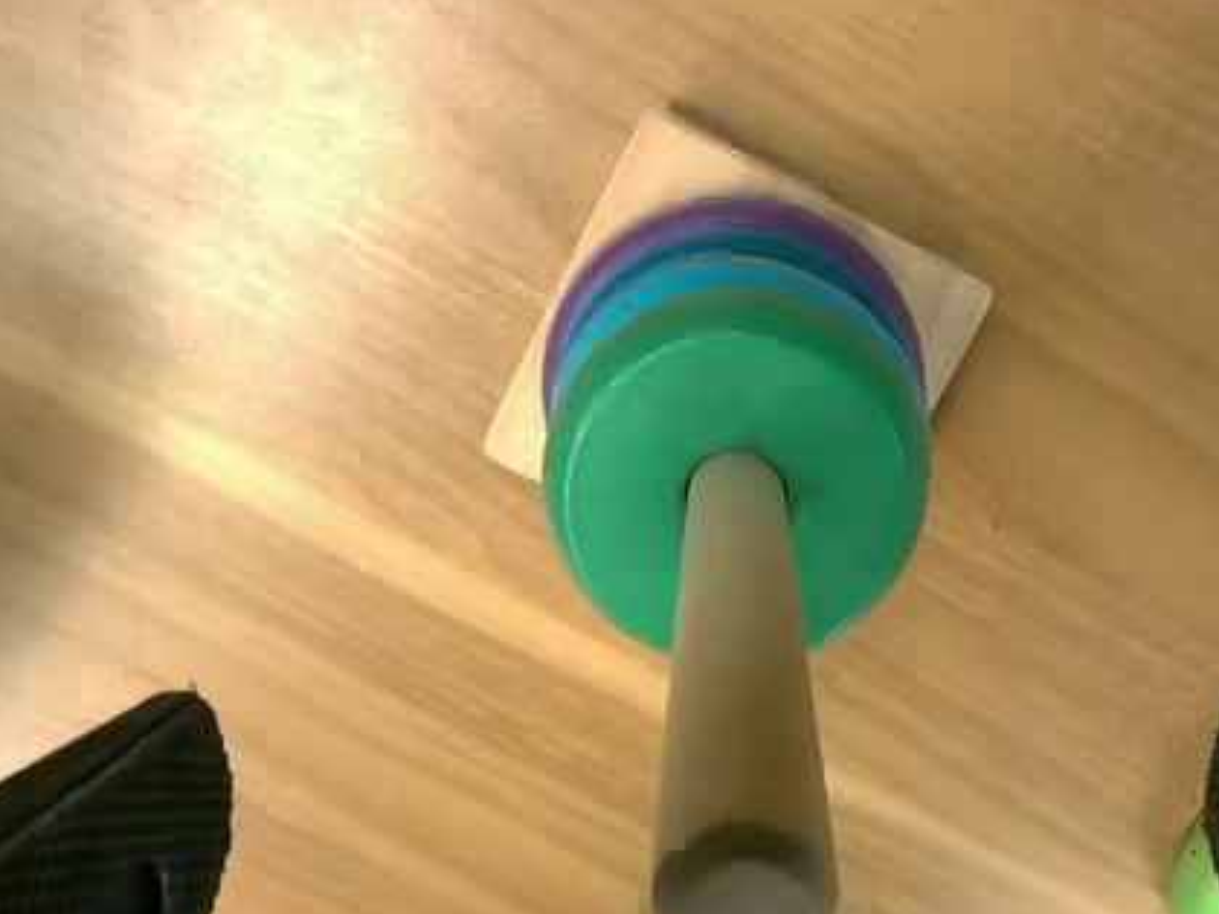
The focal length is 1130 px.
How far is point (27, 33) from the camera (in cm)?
24.7
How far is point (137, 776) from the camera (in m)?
0.08
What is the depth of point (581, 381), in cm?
16.9
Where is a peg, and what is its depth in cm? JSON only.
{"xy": [747, 715], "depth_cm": 9.7}
